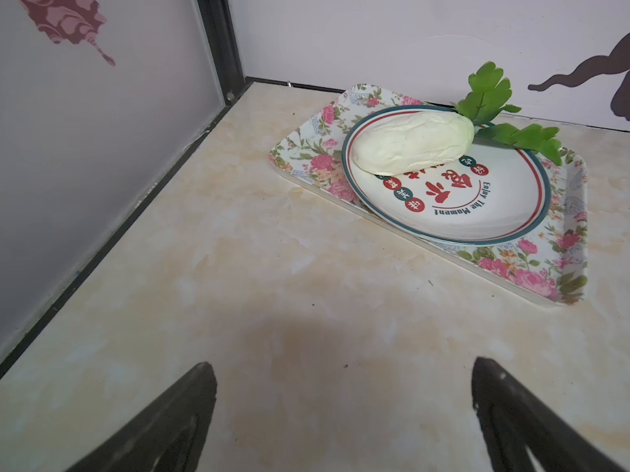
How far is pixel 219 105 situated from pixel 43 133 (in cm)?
21.3

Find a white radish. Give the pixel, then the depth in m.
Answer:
[411, 145], 0.233 m

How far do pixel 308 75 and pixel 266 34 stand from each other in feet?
0.254

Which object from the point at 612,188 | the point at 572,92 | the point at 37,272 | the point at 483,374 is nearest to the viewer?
the point at 483,374

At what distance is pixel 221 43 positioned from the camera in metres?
0.381

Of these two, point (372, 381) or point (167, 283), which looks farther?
point (167, 283)

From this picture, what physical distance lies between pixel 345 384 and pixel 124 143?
30.8 cm

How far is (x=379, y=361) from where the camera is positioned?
174mm

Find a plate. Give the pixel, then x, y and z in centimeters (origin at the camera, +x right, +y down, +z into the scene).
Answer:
(495, 203), at (16.8, -2.8, 23.4)

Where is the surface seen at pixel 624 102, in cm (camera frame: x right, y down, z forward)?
(42.6, -17.1, 32.3)

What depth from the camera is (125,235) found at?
0.244 m

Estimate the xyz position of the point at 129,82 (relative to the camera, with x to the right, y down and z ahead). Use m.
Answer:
(-0.191, -0.149, 0.295)

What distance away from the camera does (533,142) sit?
25.2cm

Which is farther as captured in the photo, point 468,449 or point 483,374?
point 468,449

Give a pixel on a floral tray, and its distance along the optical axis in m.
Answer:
(574, 245), 0.209 m

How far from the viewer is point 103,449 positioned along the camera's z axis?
0.215 feet

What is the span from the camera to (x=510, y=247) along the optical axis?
217mm

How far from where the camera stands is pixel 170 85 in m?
0.339

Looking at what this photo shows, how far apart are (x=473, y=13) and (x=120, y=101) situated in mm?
419

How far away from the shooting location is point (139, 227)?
0.812 feet
